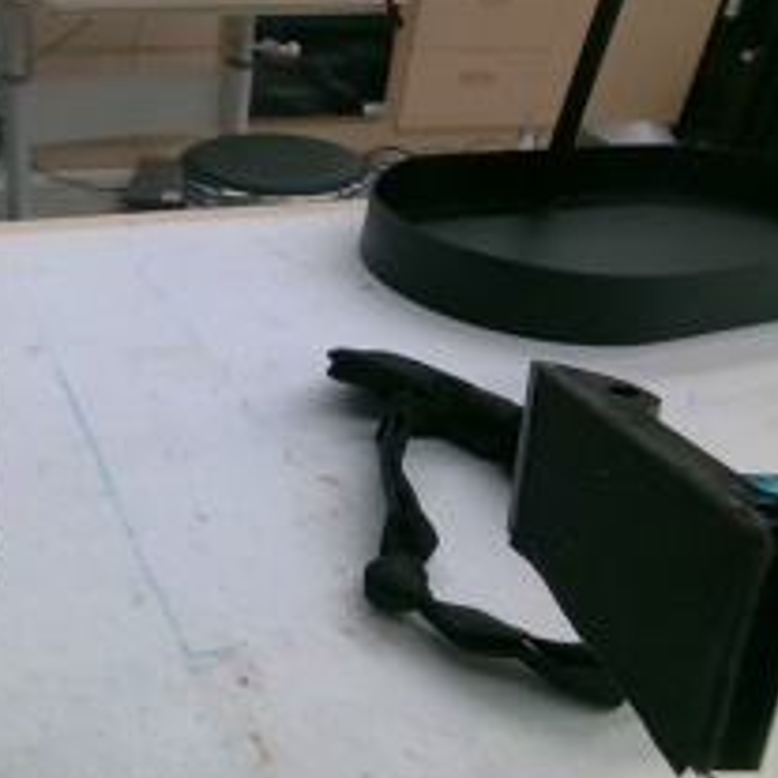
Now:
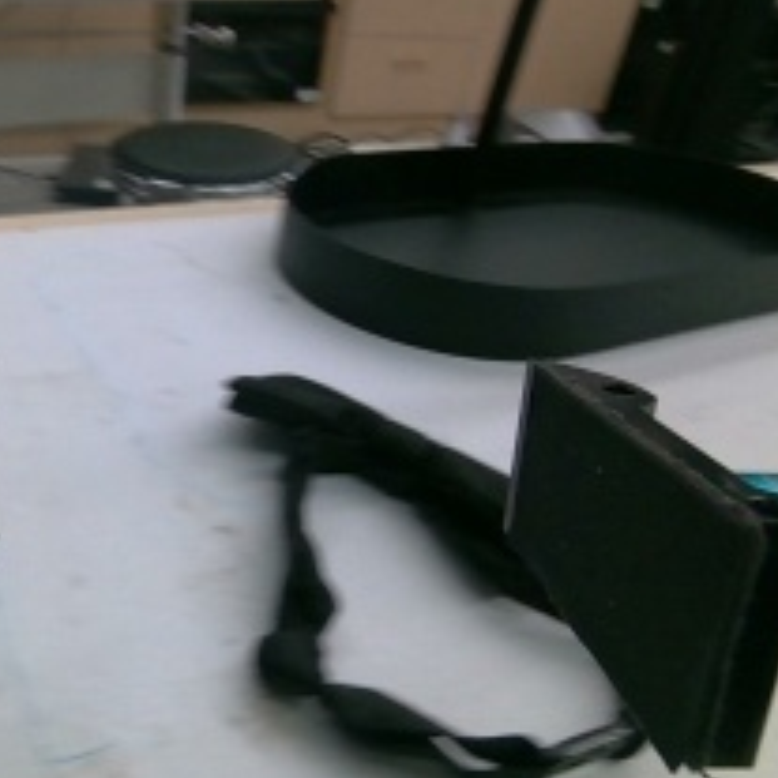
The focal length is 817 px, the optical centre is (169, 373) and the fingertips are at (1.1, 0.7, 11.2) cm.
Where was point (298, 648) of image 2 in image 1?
[407, 570]
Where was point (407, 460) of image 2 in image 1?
[496, 423]
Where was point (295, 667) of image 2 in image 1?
[404, 585]
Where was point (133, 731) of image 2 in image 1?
[261, 634]
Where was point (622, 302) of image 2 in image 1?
[700, 293]
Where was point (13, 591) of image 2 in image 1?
[145, 524]
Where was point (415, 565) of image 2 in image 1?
[504, 514]
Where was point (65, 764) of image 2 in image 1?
[207, 657]
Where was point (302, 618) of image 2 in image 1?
[406, 547]
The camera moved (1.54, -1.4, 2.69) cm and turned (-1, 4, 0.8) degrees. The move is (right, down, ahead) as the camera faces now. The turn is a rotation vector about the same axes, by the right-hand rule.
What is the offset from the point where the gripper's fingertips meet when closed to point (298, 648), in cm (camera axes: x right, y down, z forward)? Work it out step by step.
Same point in image 1: (407, 570)
Lens distortion: small
With the camera's turn undone = (407, 570) rotated by (1, -4, -0.8) degrees = (348, 549)
Parallax in y = 549 - 648 = -99 px
Pixels from centre = 549 - 373 = 176 px
Depth = (focal length × move down - pixels from centre × move ahead) / parallax = (817 × (-1.4) - 176 × 2.69) / (-99) = (-1143.8 - 473.44) / (-99) = -1617.24 / (-99) = 16.3 cm
Right of the camera = (x - centre x) × depth / focal length = (298 - 169) × 16.3 / 817 = 2.6 cm
Down from the camera = (y - centre y) × depth / focal length = (648 - 373) × 16.3 / 817 = 5.5 cm
From the fingertips = (right, down, depth) - fingertips = (2.6, 5.5, 16.3) - (1.1, 0.7, 11.2) = (1.5, 4.8, 5.1) cm
If I closed now, would that point be between the fingertips? no
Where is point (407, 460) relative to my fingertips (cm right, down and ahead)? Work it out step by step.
Same point in image 1: (496, 423)
Lens distortion: small
With the camera's turn undone = (496, 423) rotated by (1, -4, -0.8) degrees = (432, 404)
Parallax in y = 404 - 460 = -56 px
Pixels from centre = 404 - 373 = 31 px
Depth = (focal length × move down - pixels from centre × move ahead) / parallax = (817 × (-1.4) - 31 × 2.69) / (-56) = (-1143.8 - 83.39) / (-56) = -1227.19 / (-56) = 21.9 cm
Right of the camera = (x - centre x) × depth / focal length = (407 - 169) × 21.9 / 817 = 6.4 cm
Down from the camera = (y - centre y) × depth / focal length = (460 - 373) × 21.9 / 817 = 2.3 cm
From the fingertips = (right, down, depth) - fingertips = (6.4, 2.3, 21.9) - (1.1, 0.7, 11.2) = (5.3, 1.6, 10.7) cm
If I closed now, would that point be between the fingertips? no
